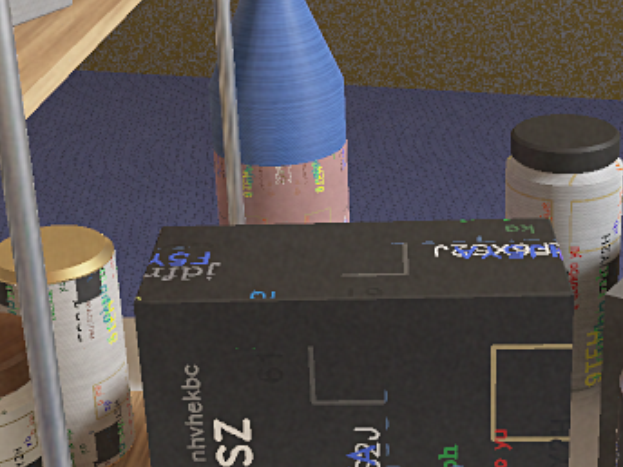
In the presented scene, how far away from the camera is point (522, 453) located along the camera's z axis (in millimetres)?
466

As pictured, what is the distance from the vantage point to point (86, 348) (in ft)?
2.143

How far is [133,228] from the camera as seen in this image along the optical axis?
265.6cm

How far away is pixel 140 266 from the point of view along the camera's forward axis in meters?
2.488

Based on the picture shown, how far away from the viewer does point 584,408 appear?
73.9 centimetres

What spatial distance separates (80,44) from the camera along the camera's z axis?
0.423 meters

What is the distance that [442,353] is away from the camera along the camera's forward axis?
0.450 metres

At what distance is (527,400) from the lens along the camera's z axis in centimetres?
45.6
